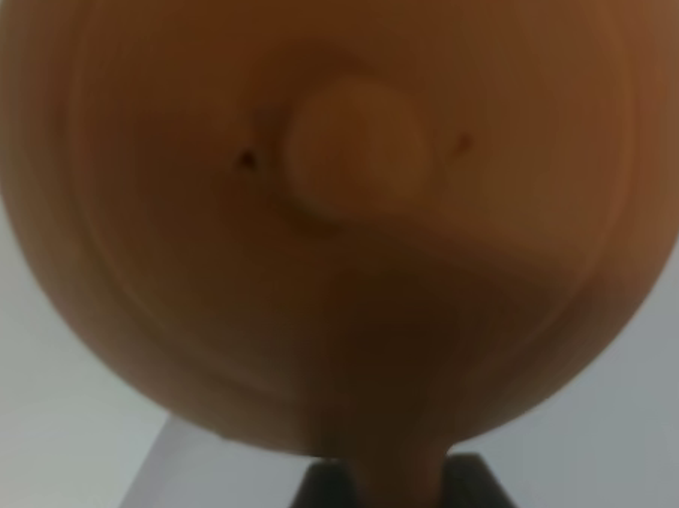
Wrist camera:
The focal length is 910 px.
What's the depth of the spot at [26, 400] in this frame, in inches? I'd say 12.0 in.
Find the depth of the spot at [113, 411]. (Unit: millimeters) About 353 mm from the camera.
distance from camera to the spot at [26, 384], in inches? Estimated at 11.7 in.
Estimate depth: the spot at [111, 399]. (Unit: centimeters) It's 34.5 cm away.
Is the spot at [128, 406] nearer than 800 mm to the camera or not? Yes
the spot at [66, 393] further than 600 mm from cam No
